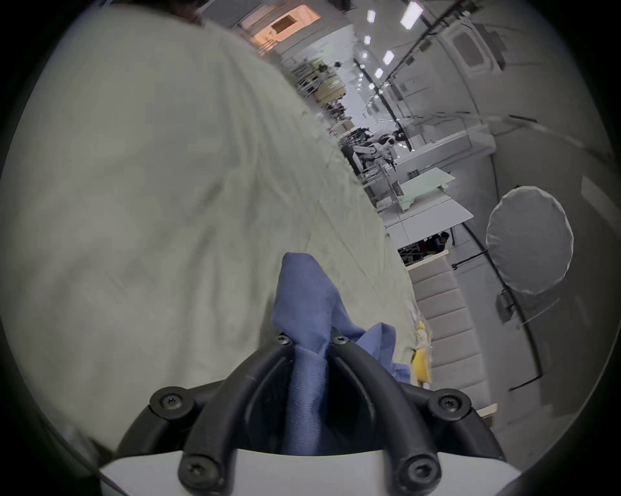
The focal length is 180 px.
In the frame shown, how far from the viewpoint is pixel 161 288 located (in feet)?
0.272

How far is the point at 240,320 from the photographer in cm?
12.1

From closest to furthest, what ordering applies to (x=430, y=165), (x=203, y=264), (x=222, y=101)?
(x=203, y=264) < (x=222, y=101) < (x=430, y=165)

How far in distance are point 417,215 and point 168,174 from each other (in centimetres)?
389.2

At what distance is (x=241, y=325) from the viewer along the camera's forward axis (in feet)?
0.394

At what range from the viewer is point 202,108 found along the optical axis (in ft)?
0.495

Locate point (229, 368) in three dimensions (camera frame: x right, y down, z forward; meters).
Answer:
(-0.053, 0.079, 0.097)

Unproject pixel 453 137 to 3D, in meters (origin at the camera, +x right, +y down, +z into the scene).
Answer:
(4.581, -3.595, 4.026)

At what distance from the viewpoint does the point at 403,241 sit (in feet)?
9.558

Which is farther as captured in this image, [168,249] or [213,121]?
[213,121]

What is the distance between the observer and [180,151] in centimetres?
11.7

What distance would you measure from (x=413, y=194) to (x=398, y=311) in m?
3.810

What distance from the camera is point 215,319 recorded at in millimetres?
106

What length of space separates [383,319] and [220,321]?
1.316 ft

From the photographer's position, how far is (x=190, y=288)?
98mm

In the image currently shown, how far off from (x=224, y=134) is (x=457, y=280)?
1440 mm

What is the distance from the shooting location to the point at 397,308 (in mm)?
577

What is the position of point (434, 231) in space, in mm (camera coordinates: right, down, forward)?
(2004, -289, 2554)

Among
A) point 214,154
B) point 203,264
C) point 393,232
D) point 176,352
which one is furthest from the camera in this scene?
point 393,232

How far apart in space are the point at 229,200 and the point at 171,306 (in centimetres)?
10.5

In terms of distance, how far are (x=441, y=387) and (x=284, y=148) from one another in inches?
47.26

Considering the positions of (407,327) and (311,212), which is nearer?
(311,212)

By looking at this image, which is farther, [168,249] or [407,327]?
[407,327]
